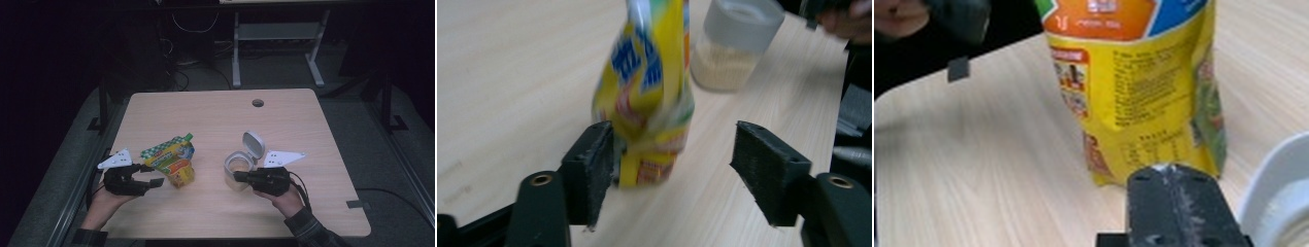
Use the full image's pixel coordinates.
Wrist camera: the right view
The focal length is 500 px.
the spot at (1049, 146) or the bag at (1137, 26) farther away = spot at (1049, 146)
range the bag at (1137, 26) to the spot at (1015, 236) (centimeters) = 14
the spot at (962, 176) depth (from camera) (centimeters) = 36
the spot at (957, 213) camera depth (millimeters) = 324
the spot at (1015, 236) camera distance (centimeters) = 29
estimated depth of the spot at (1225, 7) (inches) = 19
